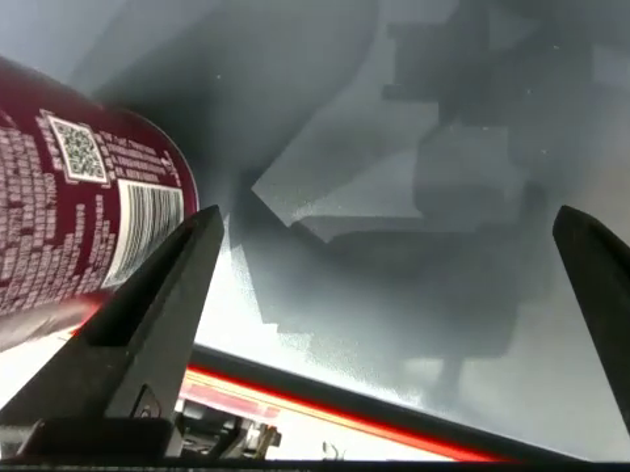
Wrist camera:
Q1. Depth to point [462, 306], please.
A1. 14.3 centimeters

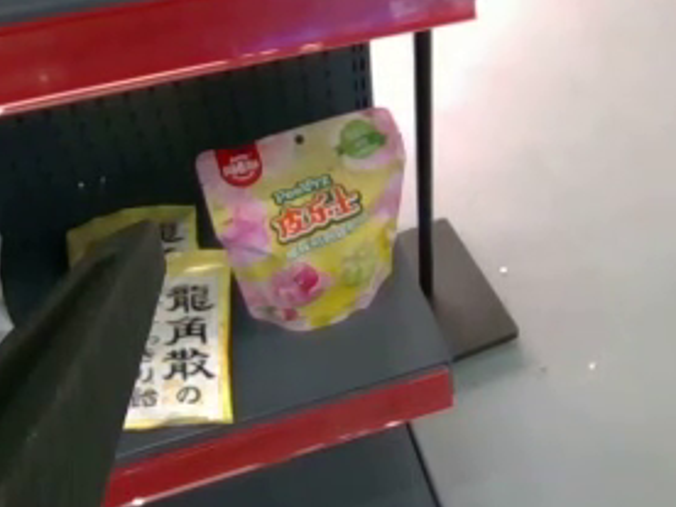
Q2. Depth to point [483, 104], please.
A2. 186.6 centimeters

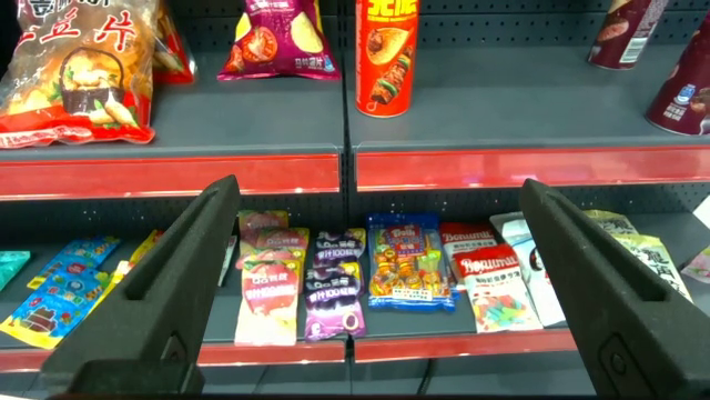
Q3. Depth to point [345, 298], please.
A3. 68.9 centimeters

